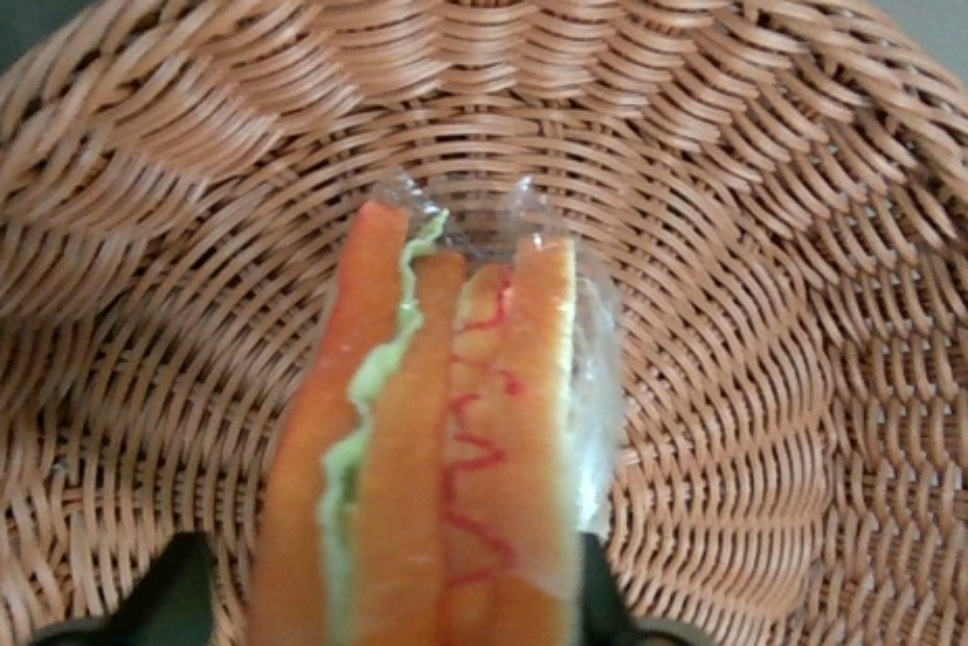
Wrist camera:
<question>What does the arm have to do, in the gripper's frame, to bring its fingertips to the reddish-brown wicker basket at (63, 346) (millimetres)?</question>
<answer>77 mm left, 39 mm up and 29 mm forward in the hand's frame.</answer>
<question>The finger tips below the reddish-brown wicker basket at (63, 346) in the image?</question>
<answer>Yes.</answer>
